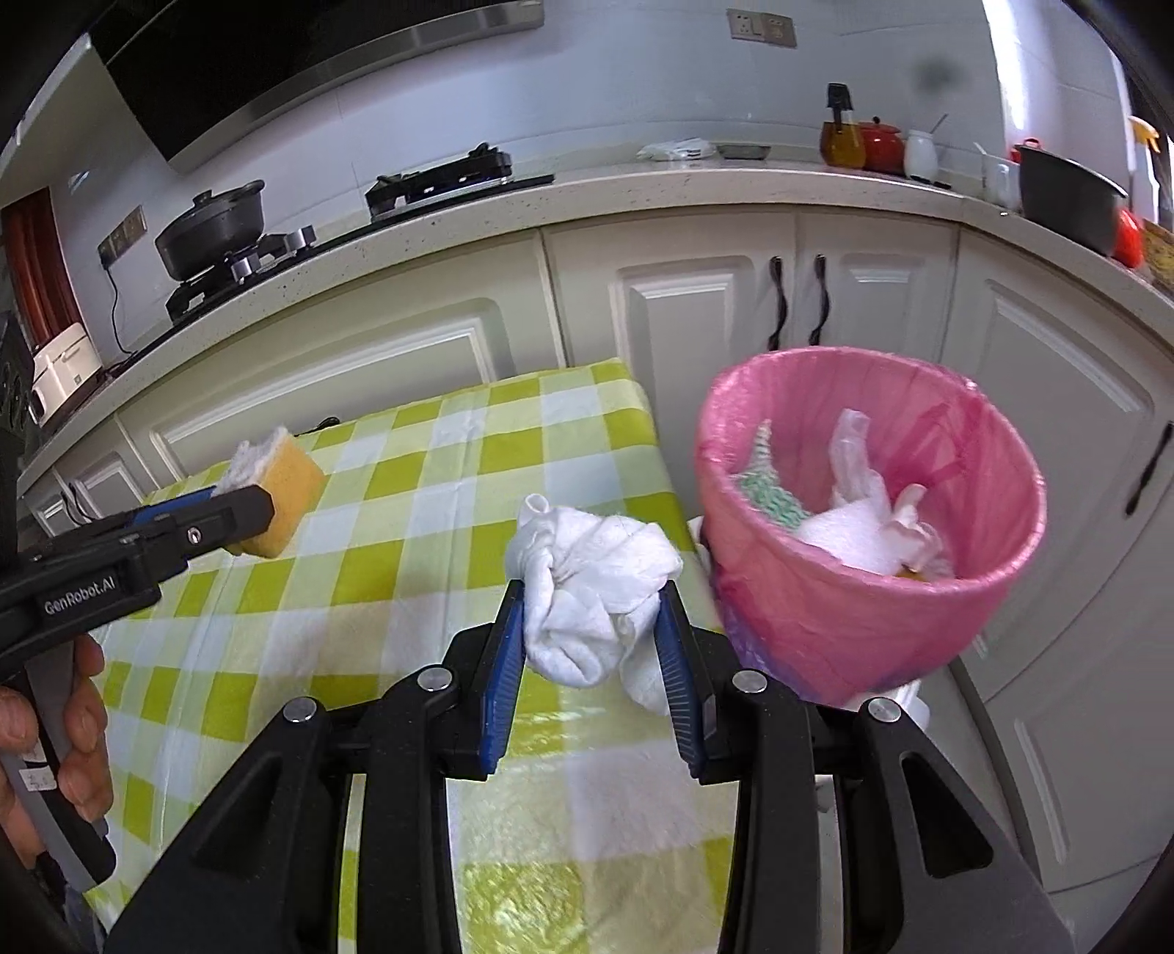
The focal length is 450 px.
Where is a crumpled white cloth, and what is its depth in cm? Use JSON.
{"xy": [588, 580], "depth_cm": 11.0}
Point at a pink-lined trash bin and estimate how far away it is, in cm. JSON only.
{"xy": [866, 610], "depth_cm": 16.7}
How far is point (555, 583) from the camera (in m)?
0.112
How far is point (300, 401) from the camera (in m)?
0.495
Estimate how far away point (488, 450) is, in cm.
39.9
